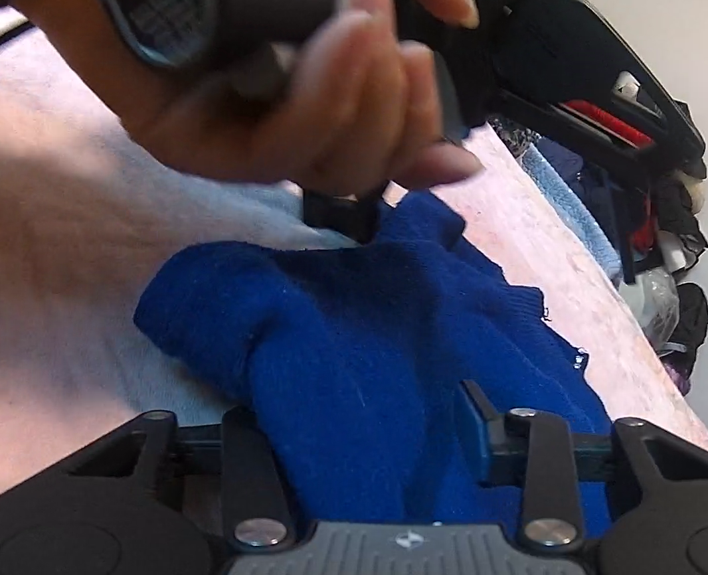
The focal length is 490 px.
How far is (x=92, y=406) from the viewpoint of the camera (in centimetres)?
11.7

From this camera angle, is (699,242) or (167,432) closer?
(167,432)

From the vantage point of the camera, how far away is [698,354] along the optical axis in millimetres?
1889

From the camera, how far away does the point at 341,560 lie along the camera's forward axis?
0.053 m

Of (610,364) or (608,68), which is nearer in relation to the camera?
(608,68)

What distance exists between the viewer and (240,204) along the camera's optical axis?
0.704 feet

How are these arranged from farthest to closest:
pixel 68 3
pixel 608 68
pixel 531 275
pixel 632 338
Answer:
pixel 632 338
pixel 531 275
pixel 608 68
pixel 68 3

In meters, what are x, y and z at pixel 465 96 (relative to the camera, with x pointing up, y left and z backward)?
(0.064, -0.036, -0.154)

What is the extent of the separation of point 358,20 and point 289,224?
14.9 centimetres

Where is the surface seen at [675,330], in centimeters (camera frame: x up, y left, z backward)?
(-19.0, -132.2, -172.7)

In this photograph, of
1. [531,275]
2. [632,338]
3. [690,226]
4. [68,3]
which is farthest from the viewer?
[690,226]

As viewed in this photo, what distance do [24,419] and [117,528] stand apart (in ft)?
0.226

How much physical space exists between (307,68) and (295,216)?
0.149 meters

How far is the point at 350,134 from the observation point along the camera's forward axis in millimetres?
106

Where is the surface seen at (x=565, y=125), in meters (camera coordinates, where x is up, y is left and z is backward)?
(0.058, -0.075, -0.158)

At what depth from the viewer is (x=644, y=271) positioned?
67.11 inches

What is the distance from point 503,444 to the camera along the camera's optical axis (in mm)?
90

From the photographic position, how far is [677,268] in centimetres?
165.5

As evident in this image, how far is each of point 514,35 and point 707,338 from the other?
2.367m

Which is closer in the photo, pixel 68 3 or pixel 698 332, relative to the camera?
pixel 68 3

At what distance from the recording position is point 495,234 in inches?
17.08

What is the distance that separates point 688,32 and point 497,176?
90.62 inches

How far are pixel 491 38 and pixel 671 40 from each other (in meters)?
2.663
